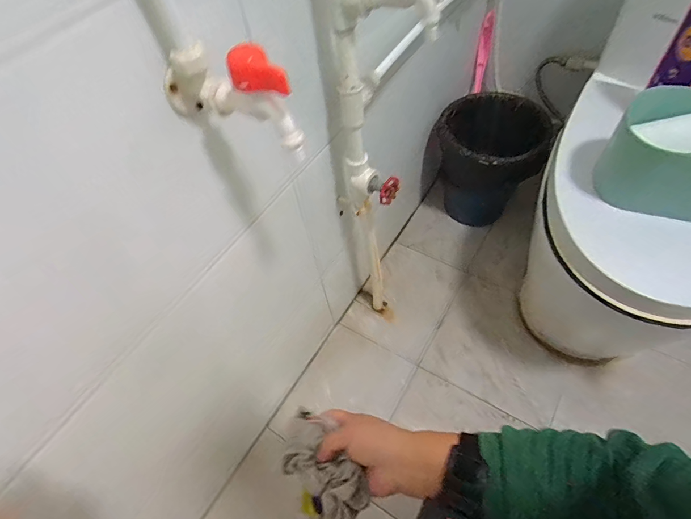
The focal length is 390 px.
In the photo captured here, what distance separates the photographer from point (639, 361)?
0.820 meters

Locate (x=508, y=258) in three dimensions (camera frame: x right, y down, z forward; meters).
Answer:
(0.420, -0.004, 1.008)

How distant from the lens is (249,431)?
83.8 centimetres

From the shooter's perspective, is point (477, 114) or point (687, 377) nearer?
point (687, 377)

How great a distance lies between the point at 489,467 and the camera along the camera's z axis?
1.145 feet

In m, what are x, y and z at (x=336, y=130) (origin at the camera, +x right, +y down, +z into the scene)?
(-0.014, -0.205, 0.623)

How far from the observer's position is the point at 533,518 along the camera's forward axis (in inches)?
12.87

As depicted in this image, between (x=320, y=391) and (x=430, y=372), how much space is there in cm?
25.7

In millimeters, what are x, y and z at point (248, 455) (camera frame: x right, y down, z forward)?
(-202, 409, 817)

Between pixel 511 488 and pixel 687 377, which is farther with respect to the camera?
pixel 687 377

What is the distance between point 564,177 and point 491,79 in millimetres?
589

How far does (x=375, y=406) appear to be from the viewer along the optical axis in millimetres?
875

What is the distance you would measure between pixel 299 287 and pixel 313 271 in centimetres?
4.1

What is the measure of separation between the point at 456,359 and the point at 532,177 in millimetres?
530

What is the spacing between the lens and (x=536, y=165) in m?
1.005

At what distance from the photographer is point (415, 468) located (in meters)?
0.379

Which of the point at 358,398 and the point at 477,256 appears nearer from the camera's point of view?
the point at 358,398

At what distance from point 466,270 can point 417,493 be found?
0.776 meters

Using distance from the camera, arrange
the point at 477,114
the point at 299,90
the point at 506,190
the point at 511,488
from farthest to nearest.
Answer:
the point at 506,190 → the point at 477,114 → the point at 299,90 → the point at 511,488

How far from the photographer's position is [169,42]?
33.1cm

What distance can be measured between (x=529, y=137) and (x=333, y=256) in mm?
575

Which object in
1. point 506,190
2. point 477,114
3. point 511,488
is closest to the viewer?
point 511,488

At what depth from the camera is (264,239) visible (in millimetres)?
596
